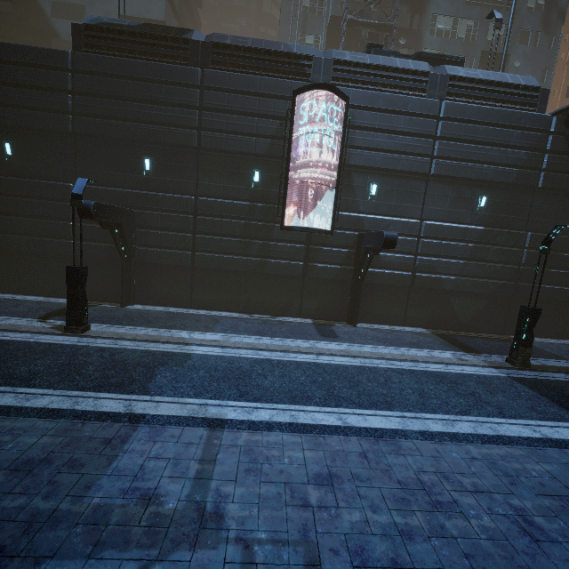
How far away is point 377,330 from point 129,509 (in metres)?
13.0

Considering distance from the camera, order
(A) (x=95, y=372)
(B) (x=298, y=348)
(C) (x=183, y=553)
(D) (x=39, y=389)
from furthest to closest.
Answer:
1. (B) (x=298, y=348)
2. (A) (x=95, y=372)
3. (D) (x=39, y=389)
4. (C) (x=183, y=553)

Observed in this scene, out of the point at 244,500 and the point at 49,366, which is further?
the point at 49,366

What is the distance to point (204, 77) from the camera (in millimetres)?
13695

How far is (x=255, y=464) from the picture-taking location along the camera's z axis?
17.2 feet

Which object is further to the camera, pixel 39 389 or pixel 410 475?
pixel 39 389

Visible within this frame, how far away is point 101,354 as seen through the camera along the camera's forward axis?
29.8 feet

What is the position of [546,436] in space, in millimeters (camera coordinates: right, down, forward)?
(6460, 3740, 7020)

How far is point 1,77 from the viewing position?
524 inches

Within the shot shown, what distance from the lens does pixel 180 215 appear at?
1461 cm

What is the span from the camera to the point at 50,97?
13.5 m

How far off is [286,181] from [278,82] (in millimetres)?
4775

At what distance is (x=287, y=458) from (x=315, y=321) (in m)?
10.2

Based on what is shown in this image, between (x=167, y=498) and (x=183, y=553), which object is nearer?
(x=183, y=553)

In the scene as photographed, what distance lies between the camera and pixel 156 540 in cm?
379

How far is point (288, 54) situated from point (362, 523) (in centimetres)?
1797

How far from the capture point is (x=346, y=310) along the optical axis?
16000mm

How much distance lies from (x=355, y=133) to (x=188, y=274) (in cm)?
1130

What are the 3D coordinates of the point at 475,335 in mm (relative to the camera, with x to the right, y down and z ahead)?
(10589, 2839, 15797)

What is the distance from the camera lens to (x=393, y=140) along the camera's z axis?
1453 cm

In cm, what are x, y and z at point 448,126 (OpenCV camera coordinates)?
(839, -807, 1455)

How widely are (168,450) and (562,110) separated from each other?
22.4 metres

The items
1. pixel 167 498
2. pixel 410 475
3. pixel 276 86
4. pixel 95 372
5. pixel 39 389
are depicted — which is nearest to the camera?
pixel 167 498
